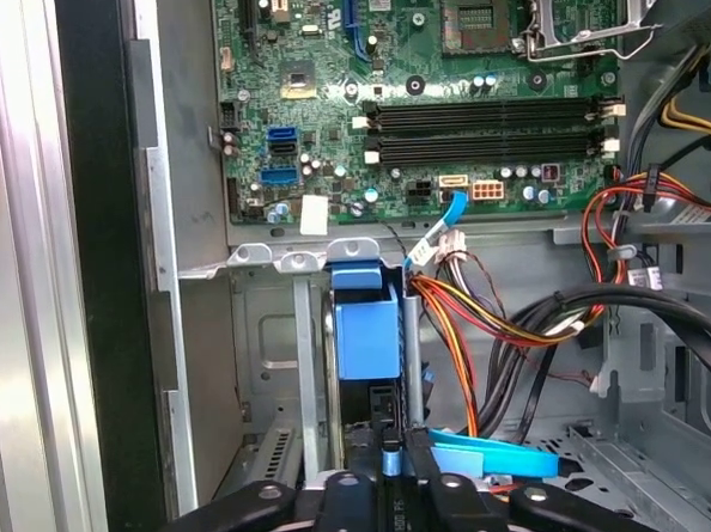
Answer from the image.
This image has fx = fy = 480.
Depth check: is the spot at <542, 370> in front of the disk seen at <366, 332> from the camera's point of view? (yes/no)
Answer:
no
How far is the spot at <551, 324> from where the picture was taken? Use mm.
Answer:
266 millimeters
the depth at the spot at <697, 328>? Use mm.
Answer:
216 millimeters
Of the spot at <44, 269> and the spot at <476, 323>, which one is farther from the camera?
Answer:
the spot at <44, 269>
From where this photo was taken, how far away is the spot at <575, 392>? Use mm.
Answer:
327 millimeters
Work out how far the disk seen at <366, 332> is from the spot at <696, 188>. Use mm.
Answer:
281 millimeters
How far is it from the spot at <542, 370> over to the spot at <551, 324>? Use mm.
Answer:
69 millimeters
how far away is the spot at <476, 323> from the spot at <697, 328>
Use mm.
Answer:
99 millimeters
